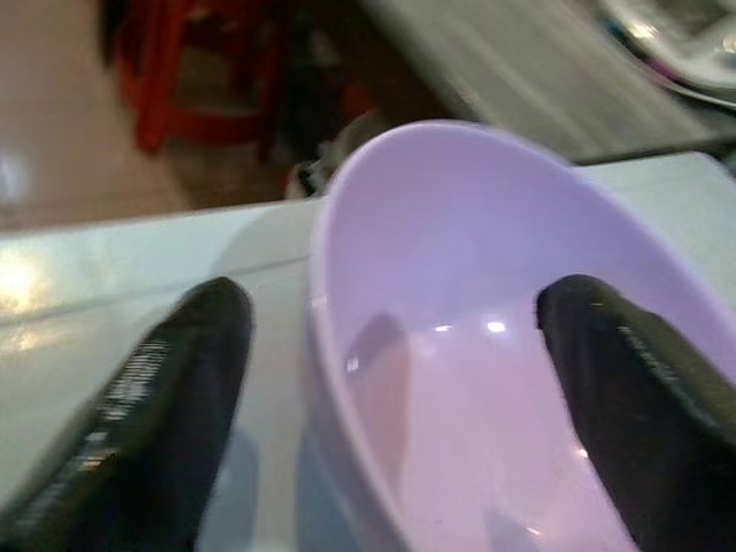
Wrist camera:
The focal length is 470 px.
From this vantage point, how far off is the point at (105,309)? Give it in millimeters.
120
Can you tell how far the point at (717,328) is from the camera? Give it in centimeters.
16.2
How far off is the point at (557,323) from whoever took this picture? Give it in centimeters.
9.4
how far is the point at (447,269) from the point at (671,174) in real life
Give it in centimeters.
32.9
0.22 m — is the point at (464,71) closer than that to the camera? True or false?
False.
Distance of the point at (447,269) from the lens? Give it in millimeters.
175
